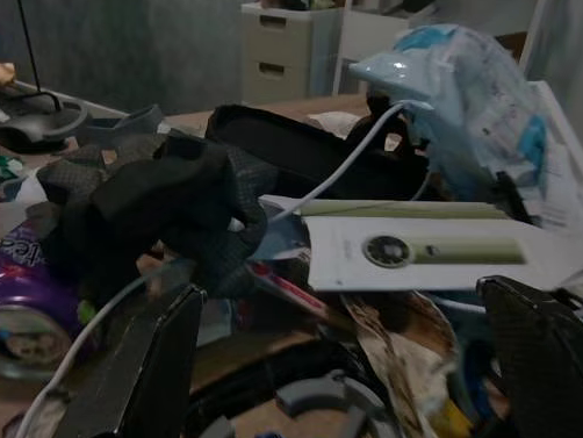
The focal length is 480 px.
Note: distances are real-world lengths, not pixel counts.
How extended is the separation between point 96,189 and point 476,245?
7.85 inches

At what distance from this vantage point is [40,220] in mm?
239

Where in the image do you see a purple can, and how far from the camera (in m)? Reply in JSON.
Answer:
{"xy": [14, 307], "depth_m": 0.220}

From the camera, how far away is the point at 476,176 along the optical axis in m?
0.322

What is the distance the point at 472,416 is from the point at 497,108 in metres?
0.248

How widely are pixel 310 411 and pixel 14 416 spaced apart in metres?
0.139

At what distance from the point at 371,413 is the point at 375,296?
2.21 inches

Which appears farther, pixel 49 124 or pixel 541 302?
pixel 49 124

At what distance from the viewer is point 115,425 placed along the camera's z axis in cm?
6.2

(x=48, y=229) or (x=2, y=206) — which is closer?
(x=48, y=229)

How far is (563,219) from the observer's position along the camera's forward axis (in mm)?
319

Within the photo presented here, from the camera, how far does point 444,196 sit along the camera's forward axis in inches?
13.74

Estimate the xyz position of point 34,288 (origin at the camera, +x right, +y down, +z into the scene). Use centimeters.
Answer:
(-12.5, 3.4, 23.0)

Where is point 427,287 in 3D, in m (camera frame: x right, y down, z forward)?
(0.069, 0.035, 0.237)

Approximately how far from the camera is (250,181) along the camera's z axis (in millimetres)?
265

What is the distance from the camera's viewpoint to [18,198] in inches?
12.82

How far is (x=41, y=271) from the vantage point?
0.240 metres

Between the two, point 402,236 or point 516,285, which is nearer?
point 516,285
